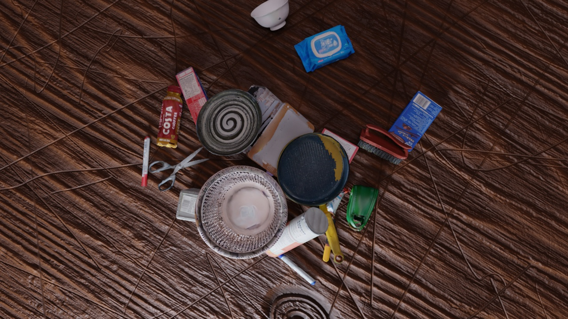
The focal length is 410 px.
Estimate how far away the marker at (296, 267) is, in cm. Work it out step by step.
Opposite edges: (280, 255), (314, 284)
Real size across the line of sight ≈ 12.9 cm
Size in pixels = √((314 − 280)² + (284 − 255)²) = 45 px
Distance from the camera = focal length × real size / size in pixels = 410 × 12.9 / 45 = 117.5 cm
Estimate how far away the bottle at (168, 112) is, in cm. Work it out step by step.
Opposite edges: (174, 85), (166, 147)
Real size across the line of sight ≈ 17.9 cm
Size in pixels = √((174 − 166)² + (147 − 85)²) = 63 px
Distance from the camera = focal length × real size / size in pixels = 410 × 17.9 / 63 = 116.5 cm
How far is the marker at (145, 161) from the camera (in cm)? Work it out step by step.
Opposite edges: (147, 136), (143, 186)
Real size across the line of sight ≈ 14.7 cm
Size in pixels = √((147 − 143)² + (186 − 136)²) = 50 px
Distance from the camera = focal length × real size / size in pixels = 410 × 14.7 / 50 = 120.5 cm
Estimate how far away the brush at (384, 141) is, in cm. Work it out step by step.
Opposite edges: (360, 132), (407, 156)
Real size across the line of sight ≈ 14.7 cm
Size in pixels = √((407 − 360)² + (156 − 132)²) = 53 px
Distance from the camera = focal length × real size / size in pixels = 410 × 14.7 / 53 = 113.7 cm
